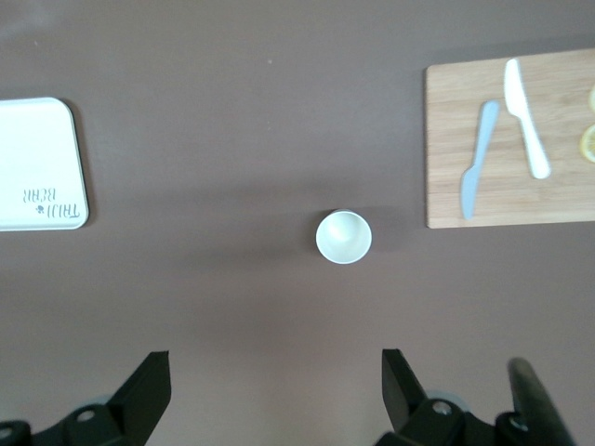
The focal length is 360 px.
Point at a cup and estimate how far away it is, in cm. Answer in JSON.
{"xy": [344, 234], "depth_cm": 56.6}
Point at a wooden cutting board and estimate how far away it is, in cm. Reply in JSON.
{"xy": [559, 79], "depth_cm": 49.8}
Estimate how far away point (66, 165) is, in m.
0.609
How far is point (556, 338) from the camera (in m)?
0.582
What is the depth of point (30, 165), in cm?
61.7
